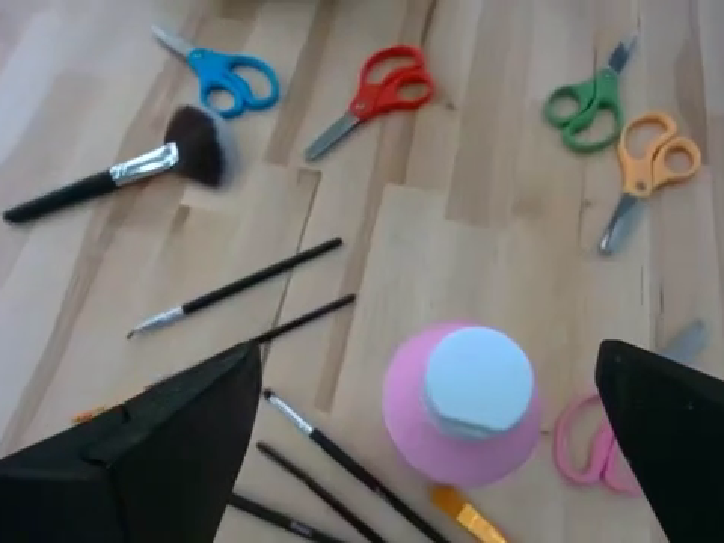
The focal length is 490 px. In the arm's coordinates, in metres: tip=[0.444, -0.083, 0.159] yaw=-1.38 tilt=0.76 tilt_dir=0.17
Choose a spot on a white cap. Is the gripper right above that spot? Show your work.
White cap: at (478, 376)
Where the gripper would land: (425, 374)
Error right in the picture ~ 0.013 m
Error up in the picture ~ -0.001 m
Picture right, in the arm's axes = (cos(yaw), sin(yaw)) = (cos(-1.38), sin(-1.38)) = (0.190, -0.982)
Picture up, in the arm's axes = (-sin(yaw), cos(yaw)) = (0.982, 0.190)
Move = error right * picture right + error up * picture up = 0.013 * (0.190, -0.982) + (-0.001) * (0.982, 0.190) = (0.001, -0.013) m
New position = tip + move = (0.444, -0.083) + (0.001, -0.013) = (0.445, -0.096) m
Length of the move = sqrt(0.001**2 + (-0.013)**2) = 0.013 m
Lined up (within 0.02 m)? 0.013 < 0.02, so yes
